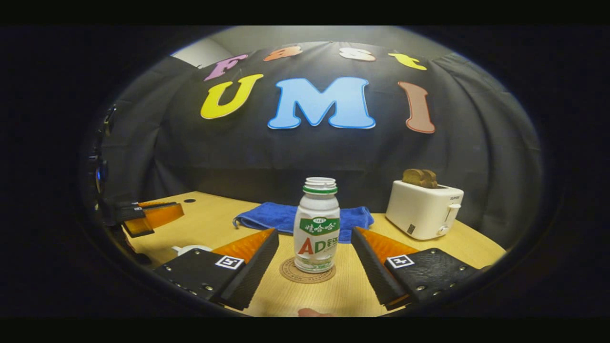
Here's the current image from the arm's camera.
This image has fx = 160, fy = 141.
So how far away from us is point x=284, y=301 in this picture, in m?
0.154 meters
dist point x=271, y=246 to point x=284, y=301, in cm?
12.2 centimeters
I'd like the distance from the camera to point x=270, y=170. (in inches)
22.0 inches
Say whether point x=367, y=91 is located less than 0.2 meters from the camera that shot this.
no
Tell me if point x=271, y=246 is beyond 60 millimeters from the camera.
yes
